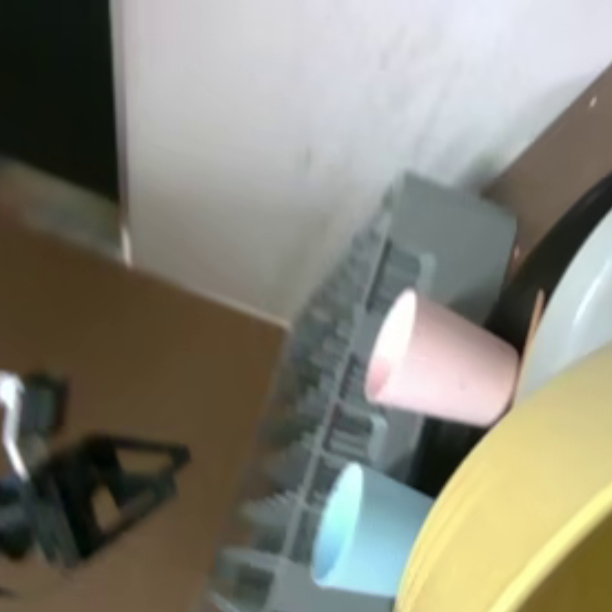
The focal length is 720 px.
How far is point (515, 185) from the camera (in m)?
0.626
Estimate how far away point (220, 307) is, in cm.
121.0
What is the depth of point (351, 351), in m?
0.533
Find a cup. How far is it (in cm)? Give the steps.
Pixel: (444, 366)
Endpoints: (428, 415), (460, 318)
Span in the image = √((460 − 428)² + (415 − 318)²) = 102 px
Real span ≈ 6.5 cm
Distance = focal length × real span / span in the image = 720 × 6.5 / 102 = 45.9 cm
